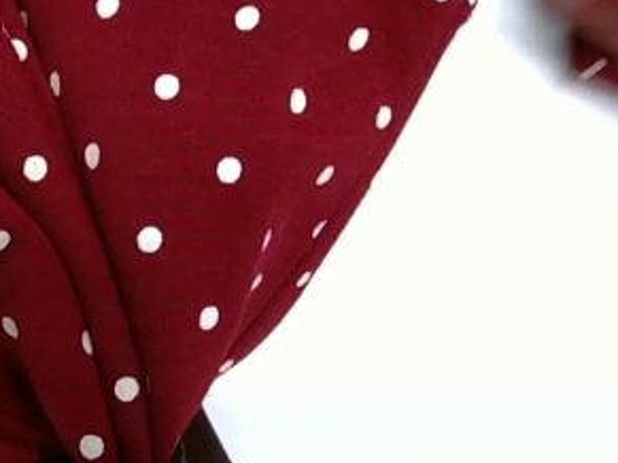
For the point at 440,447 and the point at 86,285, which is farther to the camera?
the point at 440,447

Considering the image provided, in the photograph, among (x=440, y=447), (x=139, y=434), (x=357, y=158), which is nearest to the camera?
(x=139, y=434)

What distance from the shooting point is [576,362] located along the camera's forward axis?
0.30 m

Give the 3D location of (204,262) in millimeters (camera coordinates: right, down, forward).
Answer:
(-14, 4, 114)

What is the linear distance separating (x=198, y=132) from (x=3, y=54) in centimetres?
2.9

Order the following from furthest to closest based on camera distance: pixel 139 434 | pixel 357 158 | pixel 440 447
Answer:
pixel 440 447 → pixel 357 158 → pixel 139 434

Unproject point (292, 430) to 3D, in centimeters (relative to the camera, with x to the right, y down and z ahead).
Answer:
(-0.5, 6.1, 25.6)

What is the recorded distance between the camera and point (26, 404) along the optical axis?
112 mm

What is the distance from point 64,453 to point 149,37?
0.193 ft

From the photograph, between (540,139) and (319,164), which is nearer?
(319,164)

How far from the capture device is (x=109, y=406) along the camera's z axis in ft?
0.35

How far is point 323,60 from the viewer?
0.13 metres

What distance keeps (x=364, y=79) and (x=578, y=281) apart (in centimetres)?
19.7

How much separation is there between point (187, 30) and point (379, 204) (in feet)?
0.52

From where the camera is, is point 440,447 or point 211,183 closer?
point 211,183

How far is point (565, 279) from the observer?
301 mm

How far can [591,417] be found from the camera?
305 mm

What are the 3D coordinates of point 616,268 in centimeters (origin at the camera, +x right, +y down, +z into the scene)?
(10.5, 1.4, 31.1)

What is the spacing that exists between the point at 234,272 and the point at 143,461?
0.03 meters

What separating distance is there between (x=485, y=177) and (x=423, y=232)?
29mm

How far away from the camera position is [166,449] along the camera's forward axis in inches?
4.23

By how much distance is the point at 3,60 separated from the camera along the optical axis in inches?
4.46

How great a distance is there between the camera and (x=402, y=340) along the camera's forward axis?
0.27m
